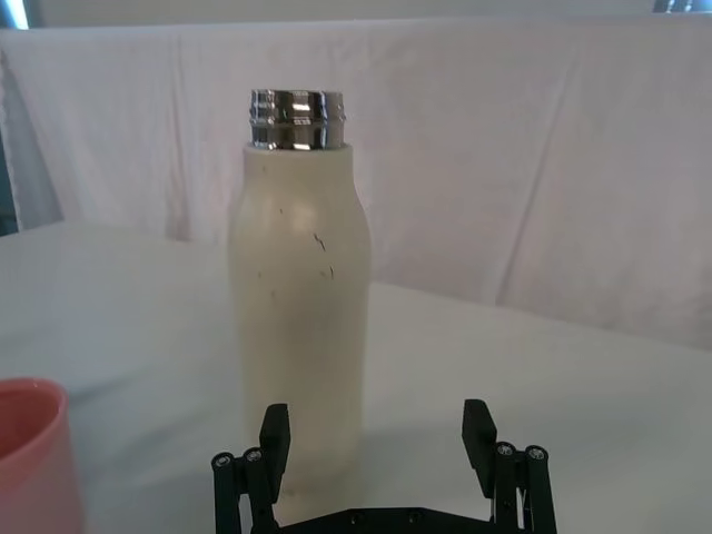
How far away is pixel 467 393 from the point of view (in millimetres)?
359

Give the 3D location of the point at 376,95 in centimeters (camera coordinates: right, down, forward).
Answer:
(2.1, -22.0, 53.8)

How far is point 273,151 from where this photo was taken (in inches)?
6.84

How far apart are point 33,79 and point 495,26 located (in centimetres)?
78.3

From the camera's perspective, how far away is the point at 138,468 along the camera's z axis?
27.6 centimetres

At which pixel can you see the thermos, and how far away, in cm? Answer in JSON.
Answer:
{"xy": [297, 289], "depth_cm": 18.4}

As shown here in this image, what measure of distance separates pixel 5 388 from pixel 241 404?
0.502 feet

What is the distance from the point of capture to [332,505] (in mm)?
236

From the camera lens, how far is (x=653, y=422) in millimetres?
334

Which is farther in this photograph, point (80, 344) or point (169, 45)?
point (169, 45)

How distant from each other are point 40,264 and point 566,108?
674 mm

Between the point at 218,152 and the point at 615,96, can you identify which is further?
the point at 218,152

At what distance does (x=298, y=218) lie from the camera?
0.178 meters

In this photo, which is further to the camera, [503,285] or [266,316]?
[503,285]

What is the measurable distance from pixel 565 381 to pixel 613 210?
0.689 feet

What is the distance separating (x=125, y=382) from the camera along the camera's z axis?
1.166 ft

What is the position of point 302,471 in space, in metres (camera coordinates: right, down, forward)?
(-0.029, 0.100, 0.221)

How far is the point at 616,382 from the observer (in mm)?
380
